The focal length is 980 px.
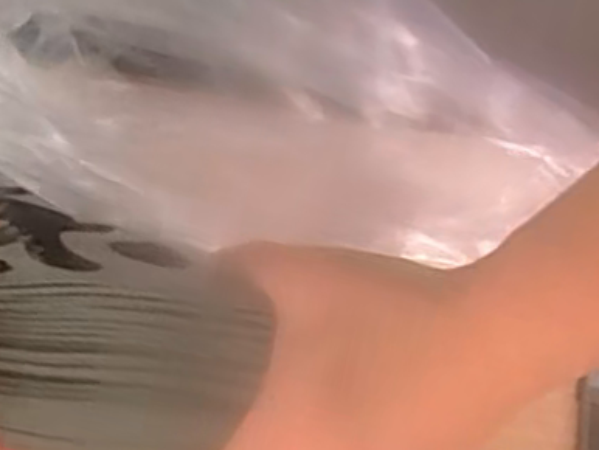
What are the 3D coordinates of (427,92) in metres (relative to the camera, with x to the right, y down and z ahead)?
(0.066, -0.070, 0.538)

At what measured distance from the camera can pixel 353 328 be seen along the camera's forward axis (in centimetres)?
33.4

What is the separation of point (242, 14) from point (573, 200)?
0.22m

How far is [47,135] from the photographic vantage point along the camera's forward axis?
42.8 cm

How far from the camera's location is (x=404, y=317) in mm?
333

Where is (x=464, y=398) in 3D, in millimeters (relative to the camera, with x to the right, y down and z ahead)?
(53, 57, 332)

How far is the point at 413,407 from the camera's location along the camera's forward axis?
33.1 cm

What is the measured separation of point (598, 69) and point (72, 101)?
544 mm

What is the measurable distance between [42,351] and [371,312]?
148 mm

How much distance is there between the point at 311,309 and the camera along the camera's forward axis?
1.122 feet

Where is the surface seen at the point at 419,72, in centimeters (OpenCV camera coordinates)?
(6.2, -8.0, 53.4)

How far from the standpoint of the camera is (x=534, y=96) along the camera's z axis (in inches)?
21.24

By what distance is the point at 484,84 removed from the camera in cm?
53.9

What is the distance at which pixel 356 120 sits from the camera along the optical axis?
52.2 cm

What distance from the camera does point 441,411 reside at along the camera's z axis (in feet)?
1.09
